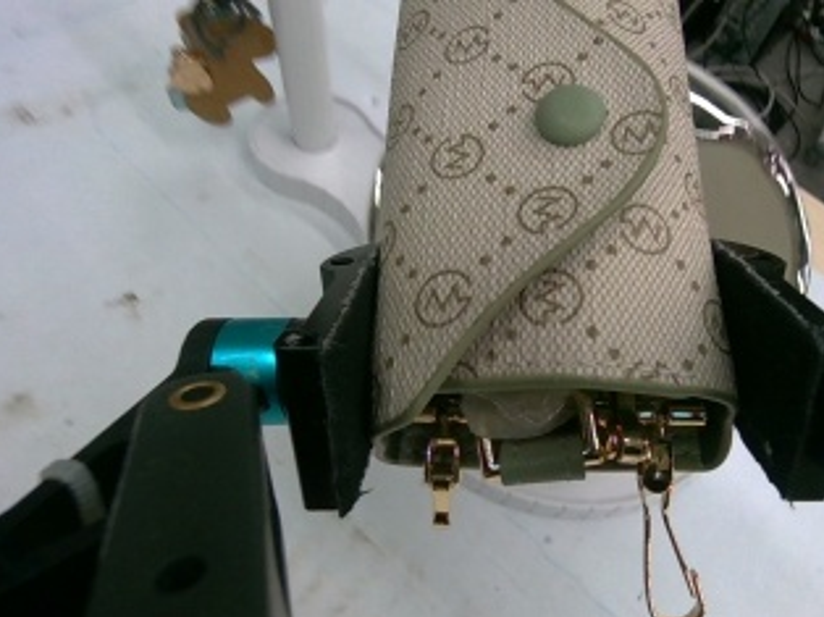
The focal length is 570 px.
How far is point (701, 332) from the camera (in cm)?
8.8
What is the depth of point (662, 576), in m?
0.207
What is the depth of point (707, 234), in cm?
9.7
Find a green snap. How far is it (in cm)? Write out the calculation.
Location: (573, 111)
Edges: (536, 115), (604, 115)
Size in the image = 604 - 536 = 68 px
Physical size ≈ 1.1 cm
Distance from the camera = focal length · physical size / size in the image = 570 · 1.1 / 68 = 9.2 cm
